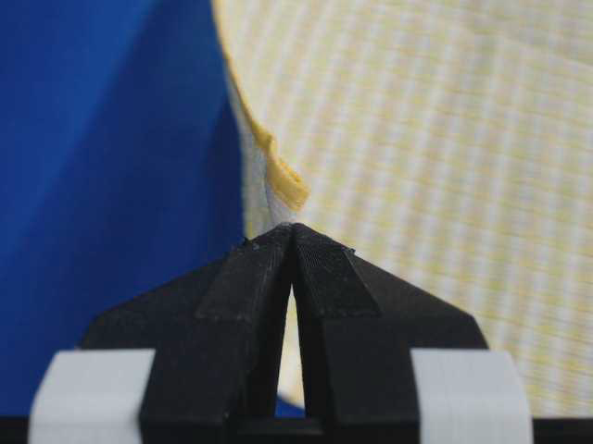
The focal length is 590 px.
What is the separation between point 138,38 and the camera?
27.7 cm

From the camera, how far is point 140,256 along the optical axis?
0.134 metres

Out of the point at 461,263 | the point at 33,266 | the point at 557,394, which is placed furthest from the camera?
the point at 33,266

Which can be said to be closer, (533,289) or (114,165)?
(533,289)

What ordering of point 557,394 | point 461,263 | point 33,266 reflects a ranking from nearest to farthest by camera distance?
point 557,394, point 461,263, point 33,266

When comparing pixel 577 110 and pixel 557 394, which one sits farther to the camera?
pixel 577 110

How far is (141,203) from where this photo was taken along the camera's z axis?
0.246 meters

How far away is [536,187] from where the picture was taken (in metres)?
0.260

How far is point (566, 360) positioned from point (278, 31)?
0.755ft

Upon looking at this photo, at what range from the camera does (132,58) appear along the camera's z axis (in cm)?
27.2

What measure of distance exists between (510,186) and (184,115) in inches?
5.80

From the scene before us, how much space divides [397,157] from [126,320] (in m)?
0.212

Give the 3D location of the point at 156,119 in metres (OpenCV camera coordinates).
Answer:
(-0.058, -0.044, 0.261)

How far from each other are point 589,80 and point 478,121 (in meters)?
0.065

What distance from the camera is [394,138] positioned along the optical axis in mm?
266

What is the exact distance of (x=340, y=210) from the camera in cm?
25.1

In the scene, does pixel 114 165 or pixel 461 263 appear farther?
pixel 114 165

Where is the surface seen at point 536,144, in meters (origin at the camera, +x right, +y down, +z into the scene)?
(0.115, -0.034, 0.269)

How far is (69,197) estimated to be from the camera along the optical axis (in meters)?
0.245

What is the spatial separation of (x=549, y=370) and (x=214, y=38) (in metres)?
0.233

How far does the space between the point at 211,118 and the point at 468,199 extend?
0.118 metres

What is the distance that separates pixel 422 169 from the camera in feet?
0.855

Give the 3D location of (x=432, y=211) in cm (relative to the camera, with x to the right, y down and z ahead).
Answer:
(6.2, -0.3, 25.1)
